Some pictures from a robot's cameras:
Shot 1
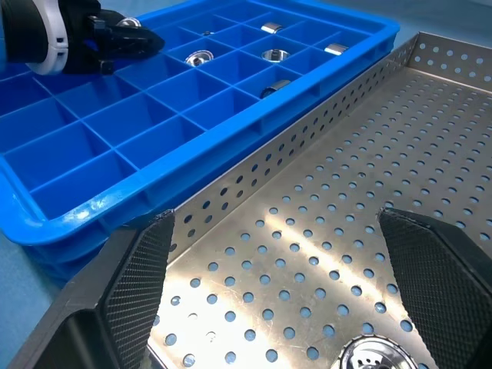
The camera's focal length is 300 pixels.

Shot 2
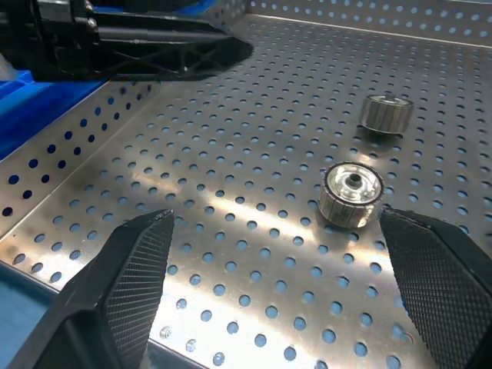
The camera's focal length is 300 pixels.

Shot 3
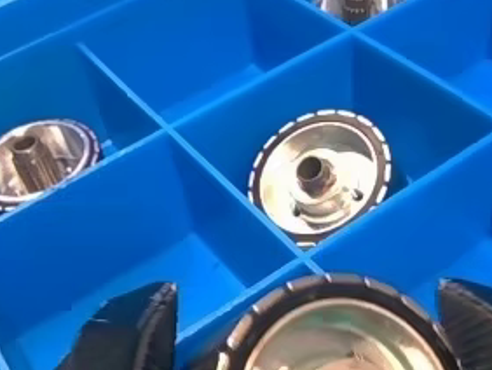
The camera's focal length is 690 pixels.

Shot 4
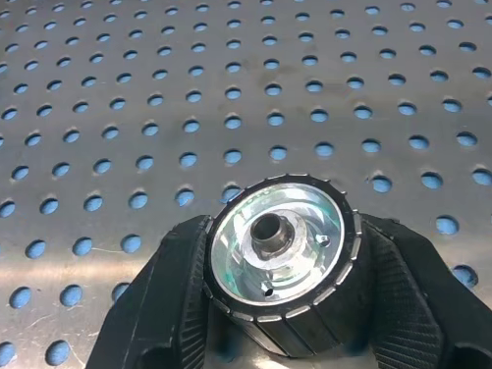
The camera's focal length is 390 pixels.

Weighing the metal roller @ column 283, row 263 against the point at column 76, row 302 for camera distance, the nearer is the metal roller @ column 283, row 263.
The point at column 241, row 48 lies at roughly 177 millimeters from the camera.
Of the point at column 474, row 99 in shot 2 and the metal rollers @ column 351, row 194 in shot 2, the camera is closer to the metal rollers @ column 351, row 194 in shot 2.
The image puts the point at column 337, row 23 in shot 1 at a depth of 361 millimeters.
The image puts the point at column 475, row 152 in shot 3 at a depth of 150 millimeters.
